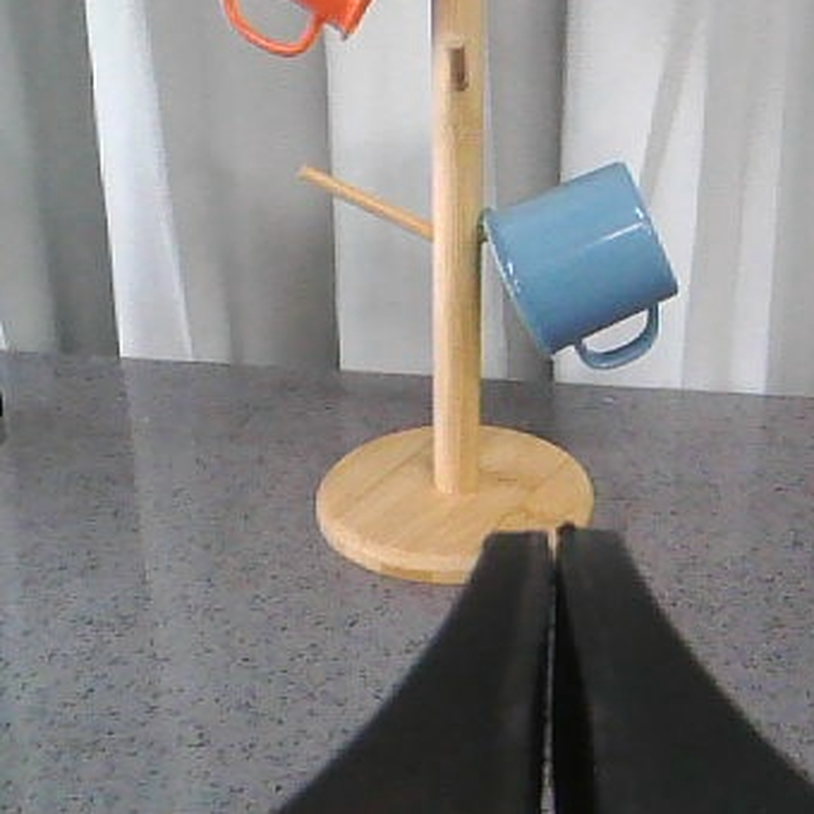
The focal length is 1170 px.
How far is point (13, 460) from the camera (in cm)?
59.9
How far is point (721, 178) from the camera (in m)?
0.648
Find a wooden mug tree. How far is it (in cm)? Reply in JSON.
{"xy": [408, 503], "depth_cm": 54.6}
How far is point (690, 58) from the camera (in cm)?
61.8
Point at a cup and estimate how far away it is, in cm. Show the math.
Pixel: (580, 252)
Endpoints: (514, 304), (663, 244)
Span in the image = √((663 − 514)² + (304 − 244)²) = 161 px
True span ≈ 6.9 cm
Depth = focal length × true span ÷ span in the image = 1170 × 6.9 ÷ 161 = 50.1 cm
